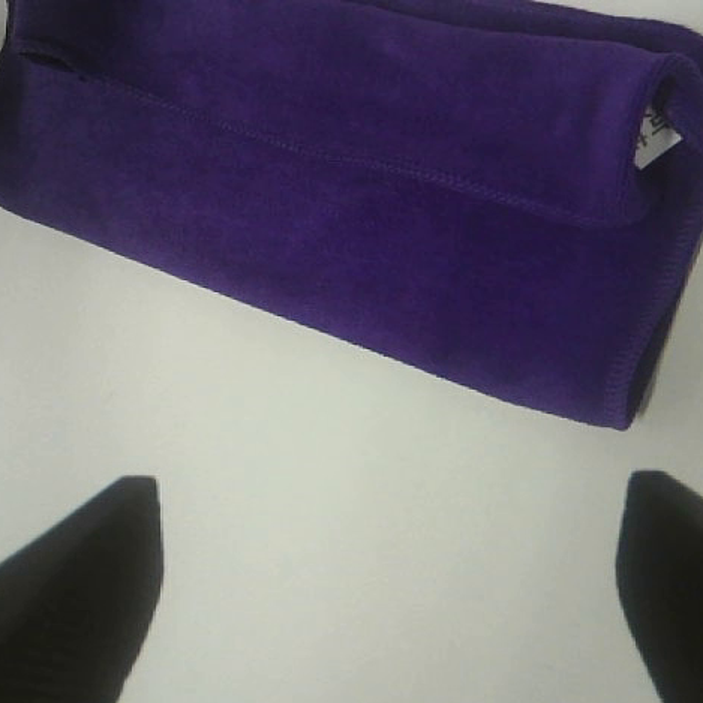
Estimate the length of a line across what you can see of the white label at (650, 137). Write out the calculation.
Physical span ≈ 1.4 cm
Edges: (634, 154), (666, 122)
Apparent span = √((666 - 634)² + (154 - 122)²) = 45 px
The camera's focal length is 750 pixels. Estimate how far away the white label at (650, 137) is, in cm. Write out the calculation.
Distance from the camera = focal length · physical span / apparent span = 750 · 1.4 / 45 = 23.3 cm
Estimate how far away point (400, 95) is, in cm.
28.5
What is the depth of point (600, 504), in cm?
28.7
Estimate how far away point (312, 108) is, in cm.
30.2
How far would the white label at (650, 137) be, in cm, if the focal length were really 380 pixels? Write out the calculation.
Distance from the camera = focal length · physical span / apparent span = 380 · 1.4 / 45 = 11.8 cm
